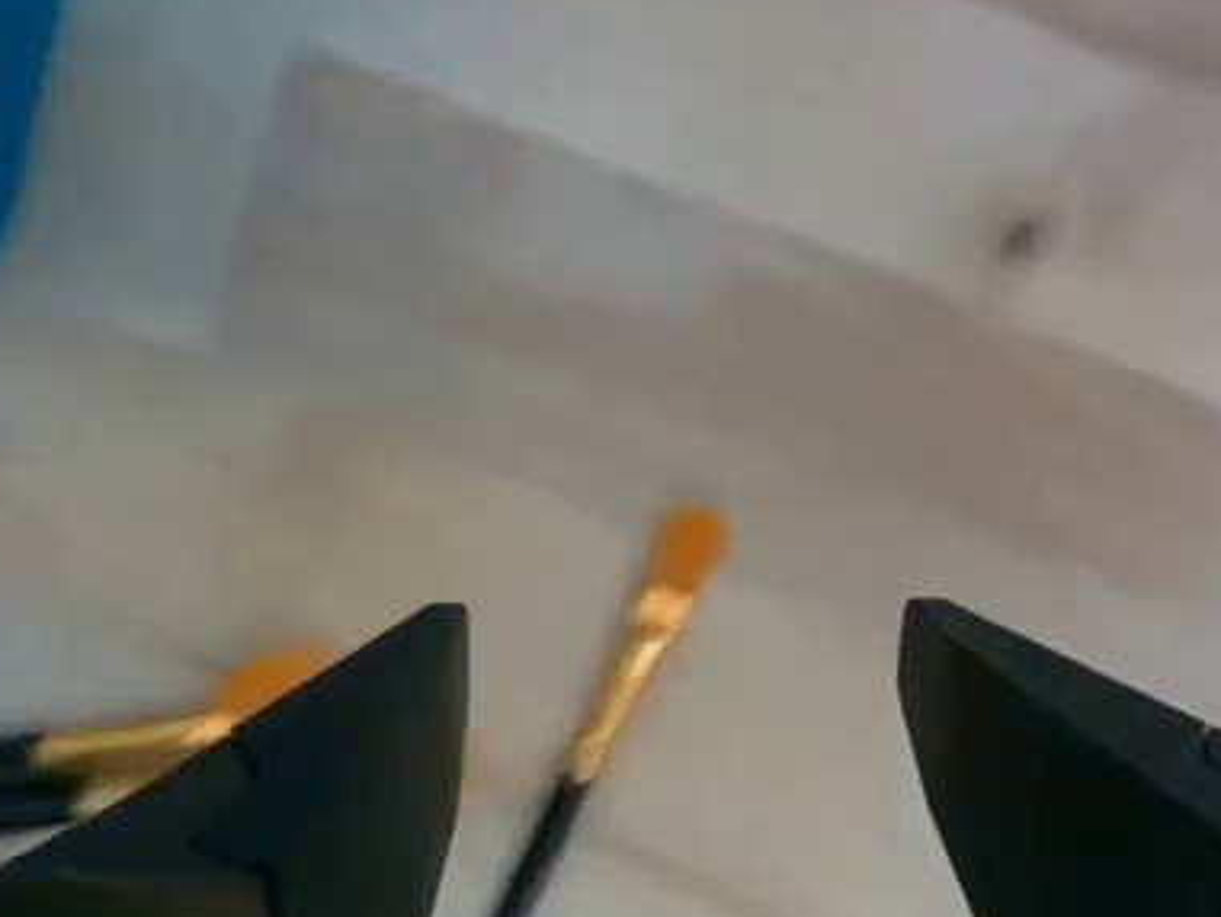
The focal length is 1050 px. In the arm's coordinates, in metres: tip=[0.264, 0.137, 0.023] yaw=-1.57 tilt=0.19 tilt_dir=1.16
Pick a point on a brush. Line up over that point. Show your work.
Brush: pixel (690, 549)
Going straight down, the gripper lands at: (732, 538)
Error right in the image ≈ -0.006 m
Error up in the image ≈ -0.002 m
Image right, in the arm's axes = (cos(yaw), sin(yaw)) = (cos(-1.57), sin(-1.57)) = (0.001, -1.000)
Image up, in the arm's axes = (-sin(yaw), cos(yaw)) = (1.000, 0.001)
Move = error right × image right + error up × image up = -0.006 × (0.001, -1.000) + (-0.002) × (1.000, 0.001) = (-0.002, 0.006) m
New position = tip + move = (0.264, 0.137) + (-0.002, 0.006) = (0.262, 0.143) m
Distance to move = √((-0.002)² + 0.006²) = 0.006 m
Lined up before the move (within 0.02 m)? 0.006 < 0.02, so yes
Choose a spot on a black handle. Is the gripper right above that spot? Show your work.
Black handle: pixel (539, 854)
Going straight down, the gripper lands at: (732, 538)
Error right in the image ≈ -0.027 m
Error up in the image ≈ -0.053 m
Image right, in the arm's axes = (cos(yaw), sin(yaw)) = (cos(-1.57), sin(-1.57)) = (0.001, -1.000)
Image up, in the arm's axes = (-sin(yaw), cos(yaw)) = (1.000, 0.001)
Move = error right × image right + error up × image up = -0.027 × (0.001, -1.000) + (-0.053) × (1.000, 0.001) = (-0.053, 0.027) m
New position = tip + move = (0.264, 0.137) + (-0.053, 0.027) = (0.211, 0.164) m
Distance to move = √((-0.053)² + 0.027²) = 0.059 m
Lined up (within 0.02 m)? 0.059 ≥ 0.02, so no
